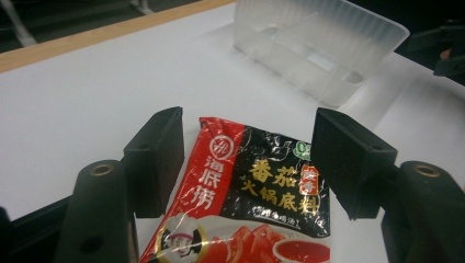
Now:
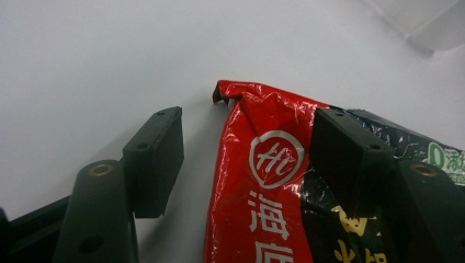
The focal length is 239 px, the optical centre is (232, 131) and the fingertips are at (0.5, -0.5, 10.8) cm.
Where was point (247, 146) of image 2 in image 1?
[209, 141]
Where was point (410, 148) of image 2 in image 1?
[287, 143]
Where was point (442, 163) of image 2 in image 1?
[304, 150]
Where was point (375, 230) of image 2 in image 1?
[272, 181]
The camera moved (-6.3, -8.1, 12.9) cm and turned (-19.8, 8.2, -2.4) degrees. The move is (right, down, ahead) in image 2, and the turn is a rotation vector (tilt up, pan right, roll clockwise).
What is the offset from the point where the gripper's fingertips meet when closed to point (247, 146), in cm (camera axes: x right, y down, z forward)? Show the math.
Match in image 1: (209, 141)
Lens distortion: small
Without the rotation = (209, 141) rotated by (19.8, -8.2, 2.4) degrees = (173, 53)
Shift in y = 53 - 146 = -93 px
Pixels from centre = 53 - 131 = -78 px
Depth = (focal length * move down - pixels from centre * move ahead) / shift = (239 * (-8.1) - (-78) * 12.9) / (-93) = (-1935.9 - (-1006.2)) / (-93) = -929.7 / (-93) = 10.0 cm
Right of the camera = (x - centre x) * depth / focal length = (247 - 232) * 10.0 / 239 = 0.6 cm
Down from the camera = (y - centre y) * depth / focal length = (146 - 131) * 10.0 / 239 = 0.6 cm
From the fingertips = (right, down, depth) - fingertips = (0.6, 0.6, 10.0) - (0.5, -0.5, 10.8) = (0.1, 1.1, -0.8) cm
Between the fingers? yes
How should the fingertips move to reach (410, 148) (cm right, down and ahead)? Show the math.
Match in image 1: (287, 143)
Lens distortion: small
Without the rotation = (287, 143) rotated by (19.8, -8.2, 2.4) degrees = (254, 61)
Shift in x = 254 - 410 = -156 px
Pixels from centre = 254 - 232 = 22 px
Depth = (focal length * move right - pixels from centre * move ahead) / shift = (239 * (-6.3) - 22 * 12.9) / (-156) = (-1505.7 - 283.8) / (-156) = -1789.5 / (-156) = 11.5 cm
Right of the camera = (x - centre x) * depth / focal length = (410 - 232) * 11.5 / 239 = 8.6 cm
Down from the camera = (y - centre y) * depth / focal length = (148 - 131) * 11.5 / 239 = 0.8 cm
From the fingertips = (right, down, depth) - fingertips = (8.6, 0.8, 11.5) - (0.5, -0.5, 10.8) = (8.1, 1.3, 0.7) cm
Between the fingers? no
